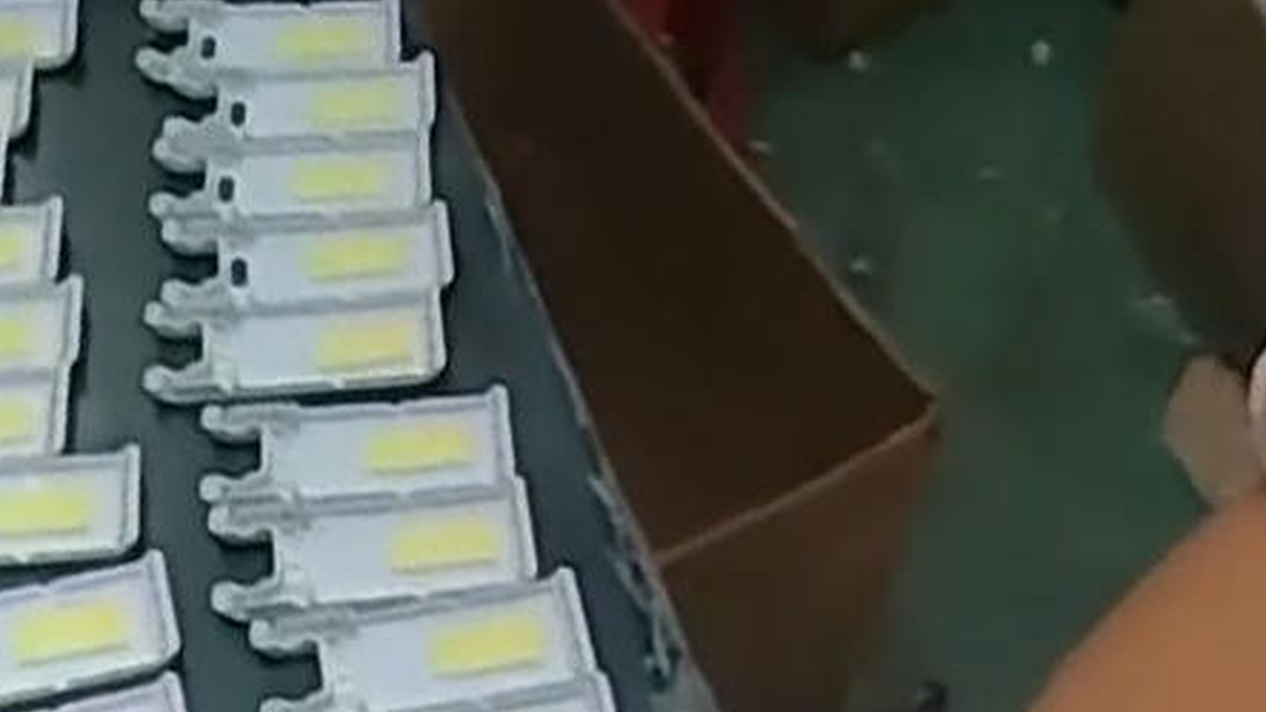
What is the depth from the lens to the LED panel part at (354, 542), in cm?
66.2
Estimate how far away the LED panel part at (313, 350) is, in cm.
71.1
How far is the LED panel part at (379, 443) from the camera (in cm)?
68.2
